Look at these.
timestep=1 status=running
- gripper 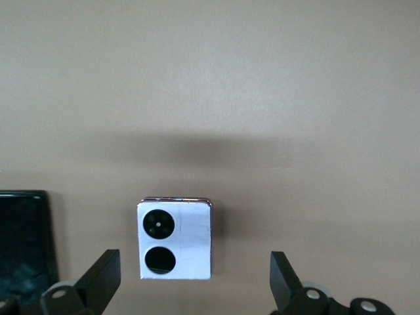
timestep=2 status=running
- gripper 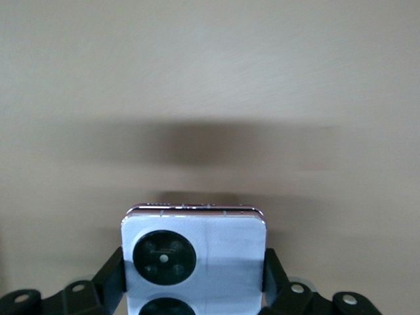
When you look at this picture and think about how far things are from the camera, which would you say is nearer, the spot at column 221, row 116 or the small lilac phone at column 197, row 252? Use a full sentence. Measured from the camera, the closer of the spot at column 221, row 116 and the small lilac phone at column 197, row 252 is the small lilac phone at column 197, row 252.
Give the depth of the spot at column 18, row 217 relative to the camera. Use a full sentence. From where the picture was taken, the spot at column 18, row 217 is about 19.1 centimetres away.
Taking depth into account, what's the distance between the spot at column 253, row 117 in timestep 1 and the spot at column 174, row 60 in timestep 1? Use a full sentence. The distance from the spot at column 253, row 117 in timestep 1 to the spot at column 174, row 60 in timestep 1 is 9.6 centimetres.
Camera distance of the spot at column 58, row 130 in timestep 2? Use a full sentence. As far as I can tell, the spot at column 58, row 130 in timestep 2 is 17.6 centimetres from the camera.
